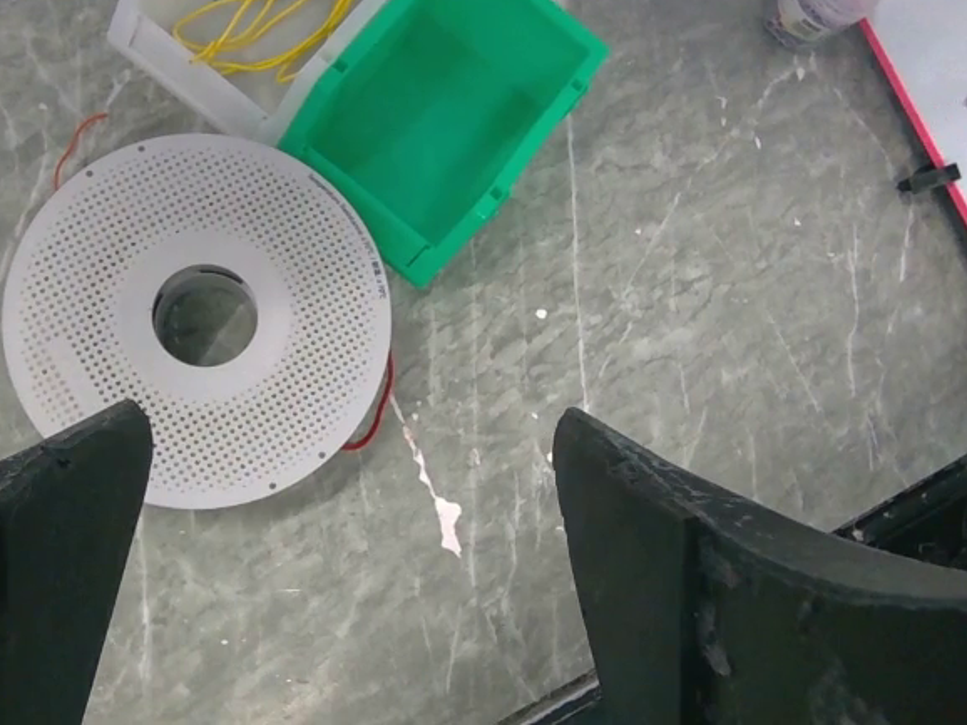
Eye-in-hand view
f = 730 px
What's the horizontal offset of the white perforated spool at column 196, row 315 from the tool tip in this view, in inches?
left by 4.3 in

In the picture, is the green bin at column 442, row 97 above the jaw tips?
yep

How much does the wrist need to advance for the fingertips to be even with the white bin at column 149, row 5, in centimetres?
~33.2 cm

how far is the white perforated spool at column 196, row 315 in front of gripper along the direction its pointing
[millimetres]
~205 mm

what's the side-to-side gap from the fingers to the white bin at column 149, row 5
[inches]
left by 5.2 in

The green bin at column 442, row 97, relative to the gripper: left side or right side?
right

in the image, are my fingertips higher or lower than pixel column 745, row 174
lower

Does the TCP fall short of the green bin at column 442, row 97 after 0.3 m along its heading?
yep

